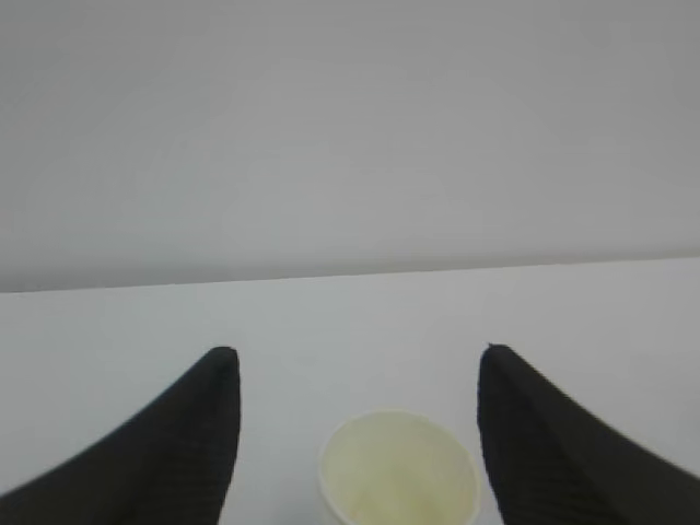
- depth reading for the point at <619, 481>: 7.0 cm.
- the point at <278, 277> depth from viewpoint: 56.6 cm.
- camera range gap the point at <361, 159> over the point at <235, 393>: 40.5 cm.
- measured depth of the point at <640, 302>: 55.5 cm.
- the point at <356, 212>/the point at <699, 211> farther from lens: The point at <699, 211>.
